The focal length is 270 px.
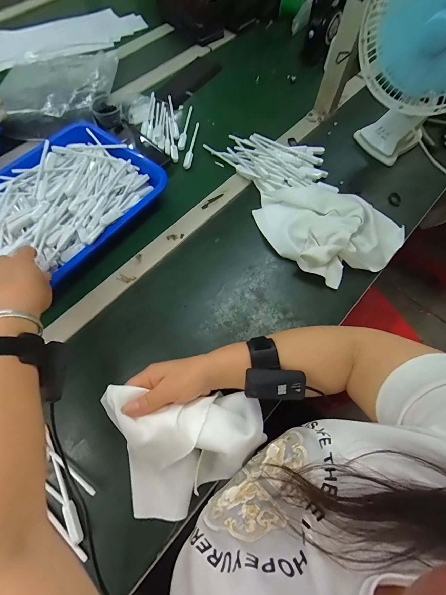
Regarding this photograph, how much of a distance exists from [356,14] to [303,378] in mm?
638

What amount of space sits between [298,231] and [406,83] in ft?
1.075

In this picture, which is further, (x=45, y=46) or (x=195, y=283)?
(x=45, y=46)

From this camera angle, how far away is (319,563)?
0.616 feet

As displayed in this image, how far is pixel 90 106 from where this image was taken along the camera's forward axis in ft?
1.920

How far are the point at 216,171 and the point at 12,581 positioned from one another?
0.618 meters

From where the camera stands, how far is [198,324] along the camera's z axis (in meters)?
0.431

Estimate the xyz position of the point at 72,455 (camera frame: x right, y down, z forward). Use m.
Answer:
(-0.199, 0.209, 0.351)

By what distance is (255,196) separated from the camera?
1.730 ft

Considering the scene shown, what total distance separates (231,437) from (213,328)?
167mm

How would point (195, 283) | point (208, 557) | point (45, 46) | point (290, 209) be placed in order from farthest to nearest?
point (45, 46) > point (290, 209) > point (195, 283) > point (208, 557)

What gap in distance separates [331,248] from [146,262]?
1.032 feet

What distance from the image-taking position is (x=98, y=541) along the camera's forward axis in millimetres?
315

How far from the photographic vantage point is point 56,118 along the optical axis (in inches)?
22.65

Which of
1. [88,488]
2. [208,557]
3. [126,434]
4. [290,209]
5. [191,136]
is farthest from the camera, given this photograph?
[191,136]

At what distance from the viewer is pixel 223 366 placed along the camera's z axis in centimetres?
33.6

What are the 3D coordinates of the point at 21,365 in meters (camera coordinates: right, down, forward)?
(-0.194, 0.066, 0.257)

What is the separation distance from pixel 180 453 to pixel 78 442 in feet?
0.536

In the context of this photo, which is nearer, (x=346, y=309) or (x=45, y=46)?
(x=346, y=309)

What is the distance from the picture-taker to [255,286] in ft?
1.474

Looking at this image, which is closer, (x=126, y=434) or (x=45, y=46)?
(x=126, y=434)

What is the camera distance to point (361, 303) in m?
0.704

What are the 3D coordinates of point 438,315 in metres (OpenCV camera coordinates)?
(0.949, 0.081, 1.171)
